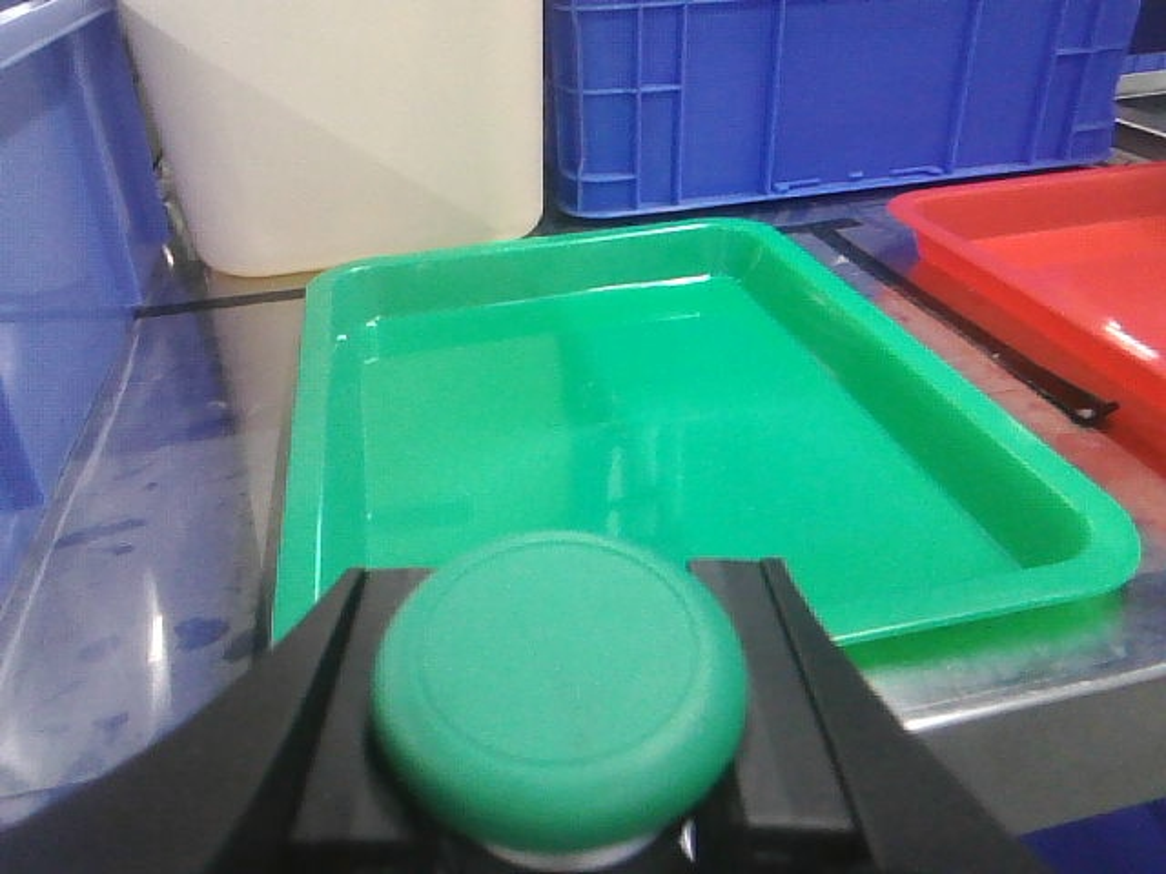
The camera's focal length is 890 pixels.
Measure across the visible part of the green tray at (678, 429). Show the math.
True span ≈ 27.1 cm
Edges: (294, 426), (1030, 433)
Apparent span = √((1030 - 294)² + (433 - 426)²) = 736 px
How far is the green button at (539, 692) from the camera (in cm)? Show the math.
True span ≈ 3.5 cm
Edges: (372, 692), (746, 692)
Apparent span = 746 - 372 = 374 px
Distance = focal length · true span / apparent span = 890 · 3.5 / 374 = 8.3 cm
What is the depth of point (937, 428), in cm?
34.7
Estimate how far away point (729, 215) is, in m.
0.61
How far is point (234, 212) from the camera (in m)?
0.53
